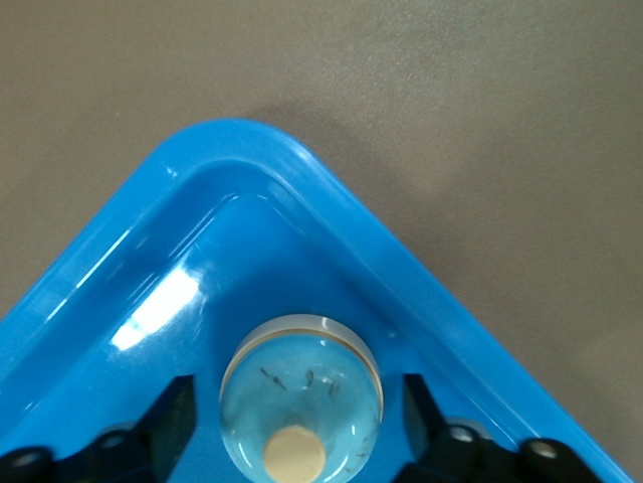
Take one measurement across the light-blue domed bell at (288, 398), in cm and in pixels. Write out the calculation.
Physical size ≈ 5.8 cm
Endpoints: (220, 398), (383, 398)
Apparent size = 383 - 220 = 163 px
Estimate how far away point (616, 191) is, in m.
0.148
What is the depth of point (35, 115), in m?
0.149
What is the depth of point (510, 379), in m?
0.127
